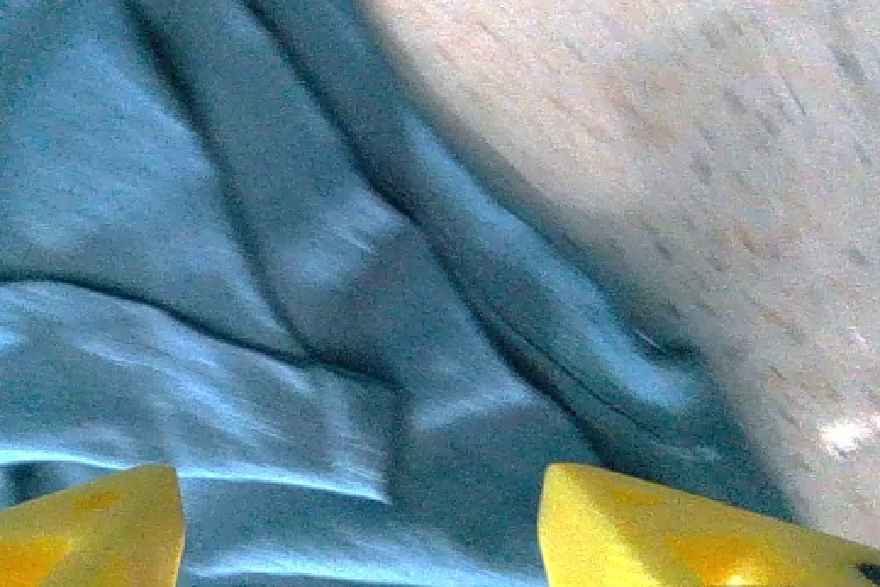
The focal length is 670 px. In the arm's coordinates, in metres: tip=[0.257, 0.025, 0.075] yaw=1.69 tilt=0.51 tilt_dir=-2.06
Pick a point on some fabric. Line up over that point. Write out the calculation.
Fabric: at (138, 214)
Going straight down, the gripper lands at: (476, 359)
Offset right in the image ≈ -0.096 m
Offset up in the image ≈ 0.030 m
Image right, in the arm's axes = (cos(yaw), sin(yaw)) = (cos(1.69), sin(1.69)) = (-0.119, 0.993)
Image up, in the arm's axes = (-sin(yaw), cos(yaw)) = (-0.993, -0.119)
Move = offset right × image right + offset up × image up = -0.096 × (-0.119, 0.993) + 0.030 × (-0.993, -0.119) = (-0.018, -0.099) m
New position = tip + move = (0.257, 0.025) + (-0.018, -0.099) = (0.239, -0.074) m
Distance to move = √((-0.018)² + (-0.099)²) = 0.101 m
Lined up before the move (within 0.02 m)? 0.101 ≥ 0.02, so no
